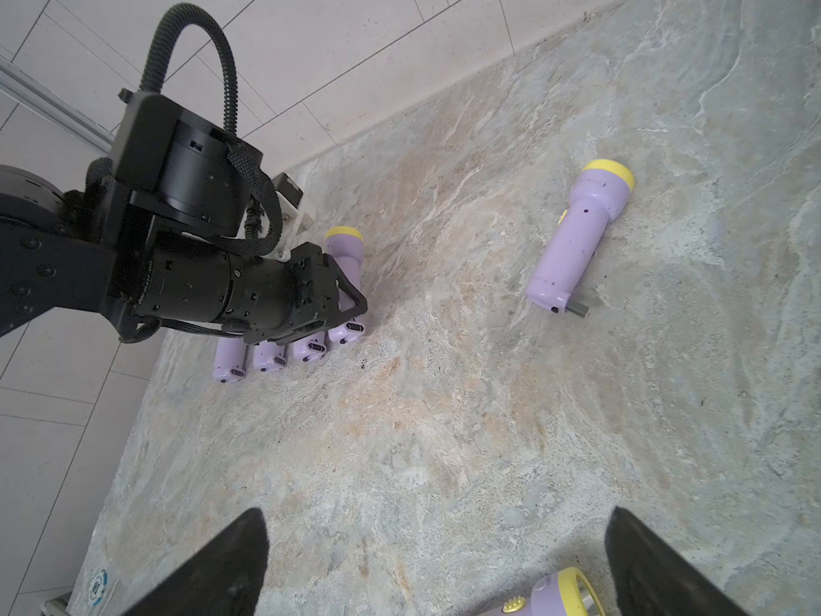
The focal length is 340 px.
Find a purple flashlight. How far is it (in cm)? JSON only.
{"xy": [605, 183], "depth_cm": 29.0}
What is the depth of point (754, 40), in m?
0.31
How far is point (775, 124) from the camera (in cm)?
28.0
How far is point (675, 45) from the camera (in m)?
0.35
